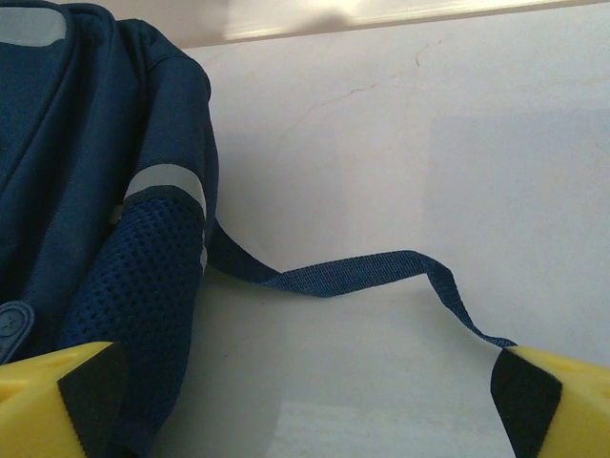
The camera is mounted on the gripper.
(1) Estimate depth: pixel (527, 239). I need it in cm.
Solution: 19 centimeters or so.
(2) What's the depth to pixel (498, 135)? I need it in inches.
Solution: It's 10 inches away.
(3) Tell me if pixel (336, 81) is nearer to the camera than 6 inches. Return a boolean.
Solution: False
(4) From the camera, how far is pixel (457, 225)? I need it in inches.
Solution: I'd estimate 8 inches.
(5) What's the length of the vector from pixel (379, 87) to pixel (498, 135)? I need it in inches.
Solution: They're about 4 inches apart.
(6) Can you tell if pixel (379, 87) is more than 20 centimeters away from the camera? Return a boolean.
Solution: True
